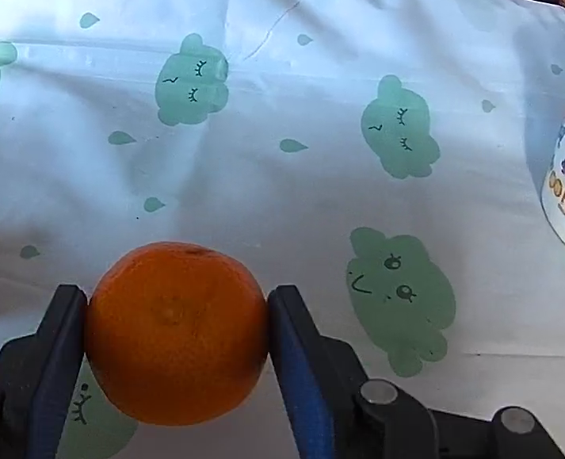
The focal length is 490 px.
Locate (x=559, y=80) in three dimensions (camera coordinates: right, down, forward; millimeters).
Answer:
(177, -83, 257)

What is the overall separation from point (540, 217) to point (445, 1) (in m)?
0.14

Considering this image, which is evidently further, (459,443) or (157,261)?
(157,261)

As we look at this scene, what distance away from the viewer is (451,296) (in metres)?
0.18

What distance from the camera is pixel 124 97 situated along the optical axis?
25.5 cm

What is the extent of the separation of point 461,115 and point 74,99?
0.22m

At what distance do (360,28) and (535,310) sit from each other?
0.18 meters

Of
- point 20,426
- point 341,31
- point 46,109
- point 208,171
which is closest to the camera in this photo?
point 20,426

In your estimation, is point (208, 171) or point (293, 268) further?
point (208, 171)

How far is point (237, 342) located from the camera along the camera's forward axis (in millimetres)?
106

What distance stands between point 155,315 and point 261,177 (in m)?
0.13

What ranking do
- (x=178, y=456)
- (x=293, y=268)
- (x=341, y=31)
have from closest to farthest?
(x=178, y=456), (x=293, y=268), (x=341, y=31)

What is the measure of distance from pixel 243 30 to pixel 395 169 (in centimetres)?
12.2

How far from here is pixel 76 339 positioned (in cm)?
10.3

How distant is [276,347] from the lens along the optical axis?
11.2cm

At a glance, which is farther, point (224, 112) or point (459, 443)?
point (224, 112)

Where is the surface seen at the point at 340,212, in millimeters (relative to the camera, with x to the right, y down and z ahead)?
(25, -7, 211)

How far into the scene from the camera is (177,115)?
0.25 meters

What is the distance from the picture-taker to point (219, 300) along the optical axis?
108 millimetres

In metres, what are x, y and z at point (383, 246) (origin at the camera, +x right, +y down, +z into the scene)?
(0.042, 0.008, 0.199)

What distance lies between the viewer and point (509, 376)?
0.16 metres

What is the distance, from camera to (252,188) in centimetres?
21.6

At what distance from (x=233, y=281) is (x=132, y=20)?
0.759 feet
